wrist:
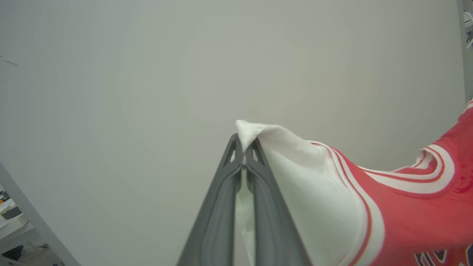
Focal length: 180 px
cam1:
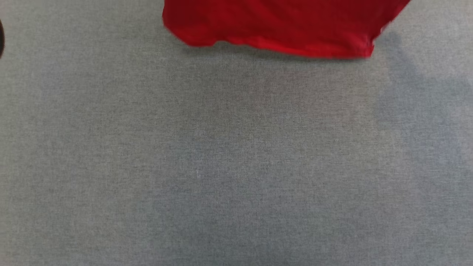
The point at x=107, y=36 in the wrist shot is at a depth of 35.8cm.
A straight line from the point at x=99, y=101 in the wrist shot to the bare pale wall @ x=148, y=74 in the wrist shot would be 11.8cm long.
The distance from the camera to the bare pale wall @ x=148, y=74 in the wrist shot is 37.6cm.
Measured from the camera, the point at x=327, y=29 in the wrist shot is 39.8cm away.
